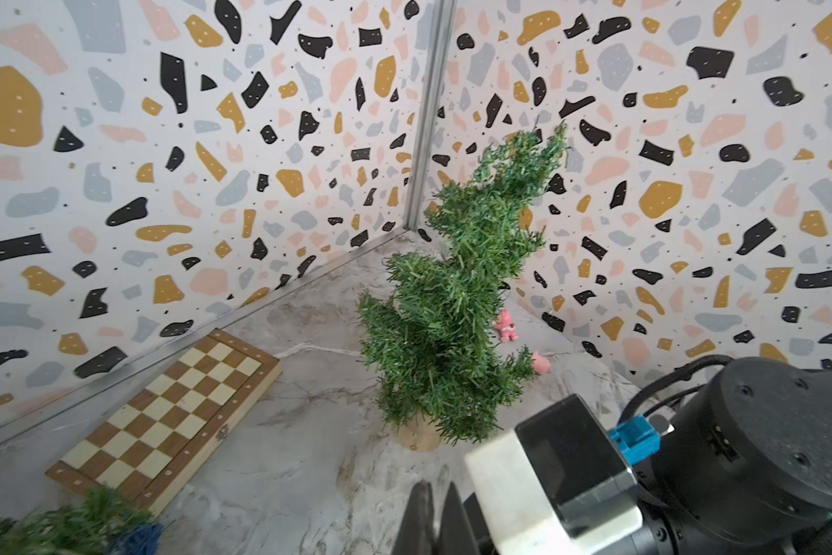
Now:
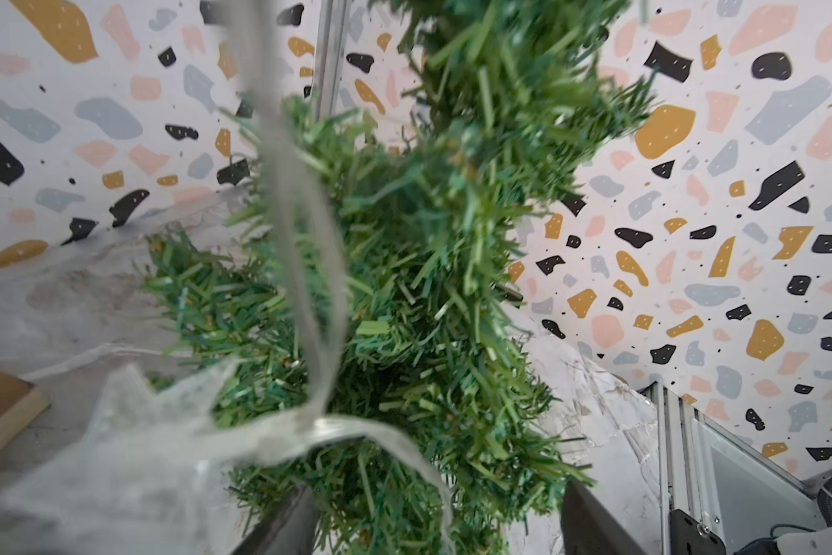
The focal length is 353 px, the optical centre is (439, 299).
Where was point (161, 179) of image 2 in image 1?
[322, 248]
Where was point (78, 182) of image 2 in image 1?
[286, 255]
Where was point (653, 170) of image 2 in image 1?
[656, 226]
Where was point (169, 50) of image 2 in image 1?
[334, 179]
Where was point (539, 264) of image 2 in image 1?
[575, 297]
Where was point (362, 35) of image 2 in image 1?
[442, 144]
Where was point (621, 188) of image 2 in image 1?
[633, 239]
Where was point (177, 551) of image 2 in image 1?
[341, 449]
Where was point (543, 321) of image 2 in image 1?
[583, 342]
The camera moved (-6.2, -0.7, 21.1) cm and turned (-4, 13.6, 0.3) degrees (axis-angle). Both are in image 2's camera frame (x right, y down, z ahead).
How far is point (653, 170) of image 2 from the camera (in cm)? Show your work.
Match in image 1: (656, 226)
Lens distortion: small
With the camera's turn undone = (656, 226) rotated by (4, -13.6, -0.3) degrees = (556, 208)
Parallax in x = 556 - 653 = -97 px
Pixels from centre = 556 - 439 = 117 px
Depth = (focal length * move right - pixels from centre * move ahead) / parallax = (353 * (-6.2) - 117 * 21.1) / (-97) = (-2188.6 - 2468.7) / (-97) = -4657.3 / (-97) = 48.0 cm
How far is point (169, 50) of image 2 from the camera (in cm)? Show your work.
Match in image 1: (334, 179)
Lens distortion: small, but non-square pixels can throw off triangulation
Depth: about 38.3 cm
